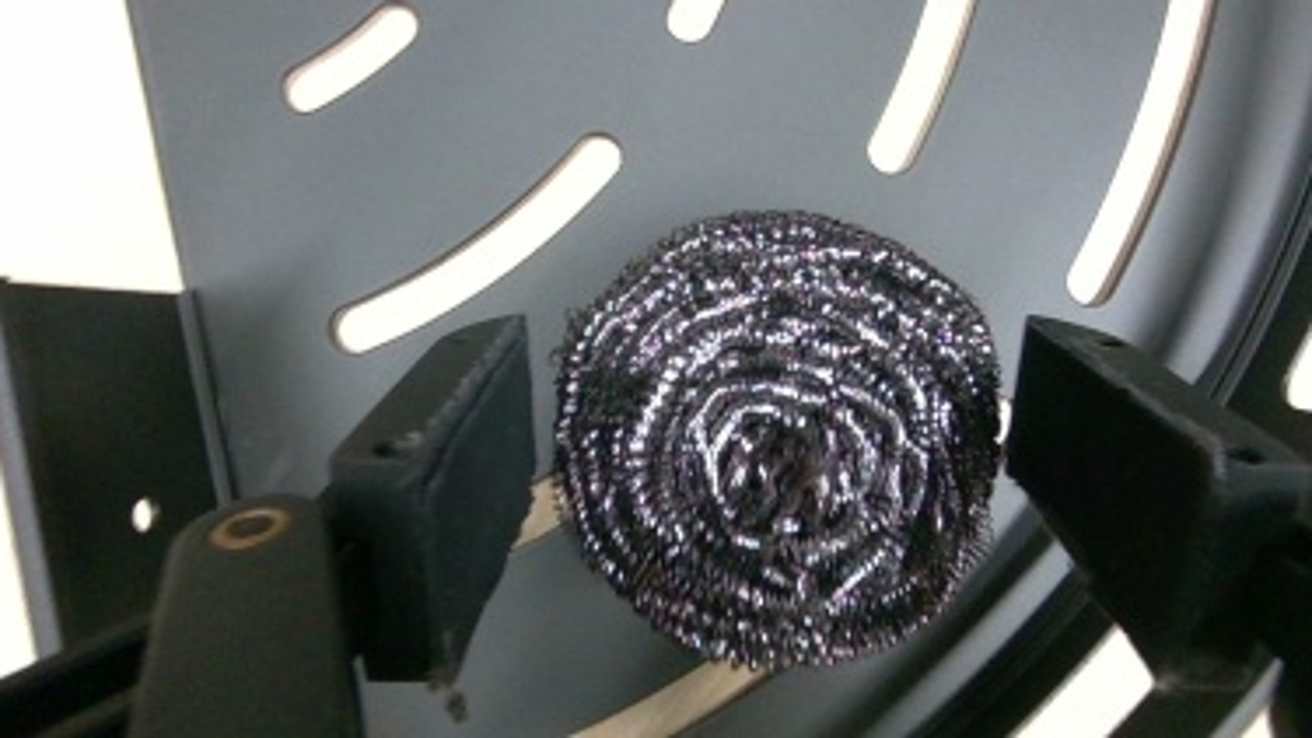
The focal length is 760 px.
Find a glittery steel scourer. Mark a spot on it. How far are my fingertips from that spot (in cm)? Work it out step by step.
Where the fingertips would meet: pixel (771, 369), depth ≈ 11.4 cm
Glittery steel scourer: pixel (781, 372), depth ≈ 8.8 cm
Forward = object depth − fingertip depth = 8.8 − 11.4 = -2.6 cm
Right of the fingertips ≈ -0.1 cm
Down from the fingertips ≈ -0.1 cm
Distance = √(forward² + right² + down²) = √((-2.6)² + (-0.1)² + (-0.1)²) = 2.6 cm
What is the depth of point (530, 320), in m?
0.128
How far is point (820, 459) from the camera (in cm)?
8.7
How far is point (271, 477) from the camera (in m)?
0.126
